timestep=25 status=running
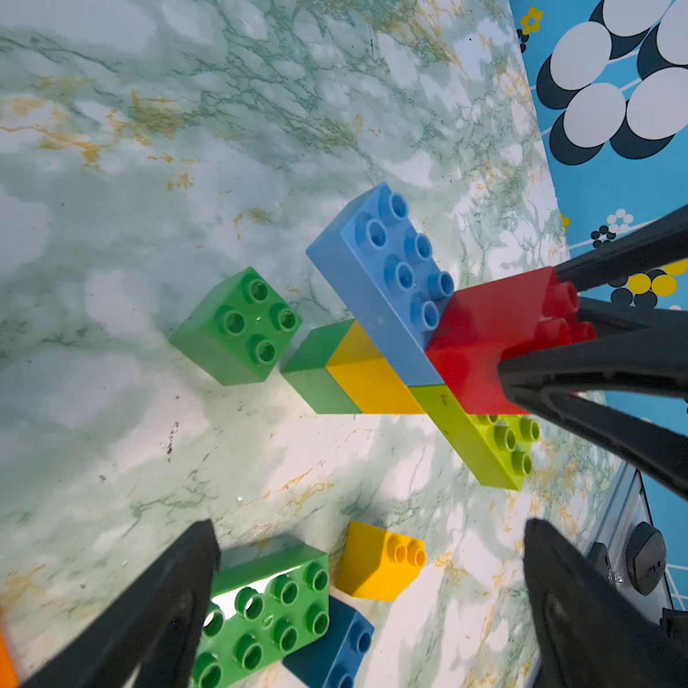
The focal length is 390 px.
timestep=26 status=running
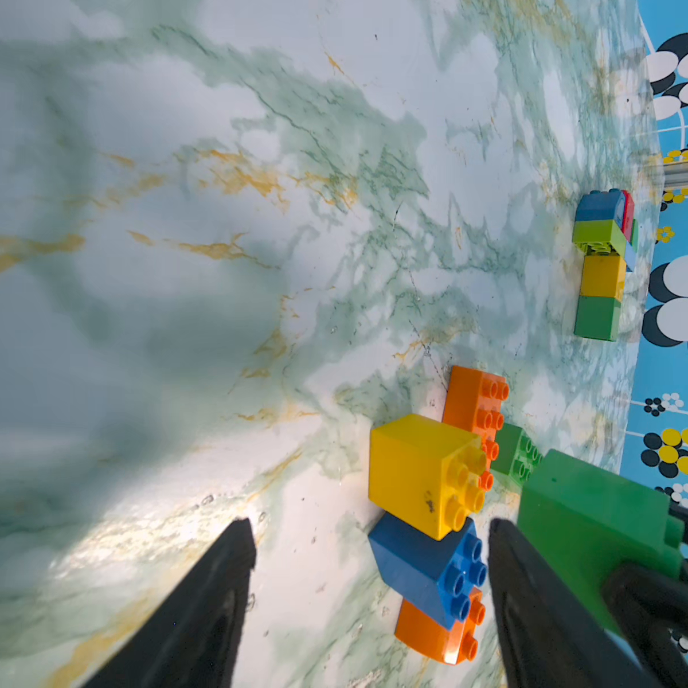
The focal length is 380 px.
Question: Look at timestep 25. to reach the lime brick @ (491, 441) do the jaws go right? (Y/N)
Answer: Y

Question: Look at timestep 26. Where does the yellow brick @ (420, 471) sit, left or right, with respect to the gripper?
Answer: right

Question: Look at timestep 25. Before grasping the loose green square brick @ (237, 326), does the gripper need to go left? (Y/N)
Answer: Y

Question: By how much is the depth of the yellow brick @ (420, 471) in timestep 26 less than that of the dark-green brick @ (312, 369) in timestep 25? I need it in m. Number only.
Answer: 0.024

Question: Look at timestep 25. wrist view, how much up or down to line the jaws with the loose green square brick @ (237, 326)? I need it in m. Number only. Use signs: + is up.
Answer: 0.021

